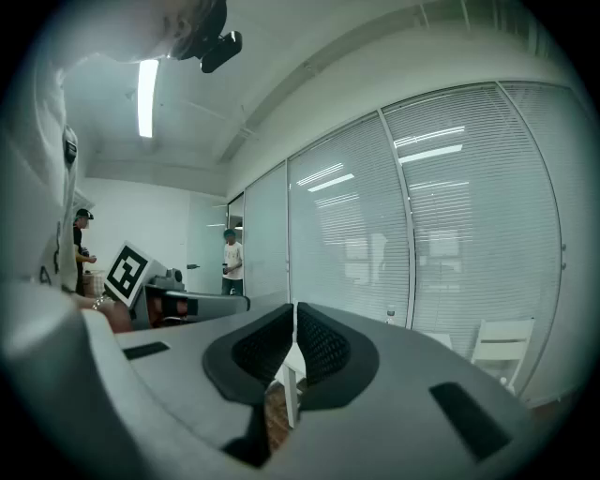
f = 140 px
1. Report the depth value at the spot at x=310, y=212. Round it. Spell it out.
four feet
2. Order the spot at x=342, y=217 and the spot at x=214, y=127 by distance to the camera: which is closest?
the spot at x=342, y=217
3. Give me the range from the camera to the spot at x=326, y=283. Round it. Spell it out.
four feet
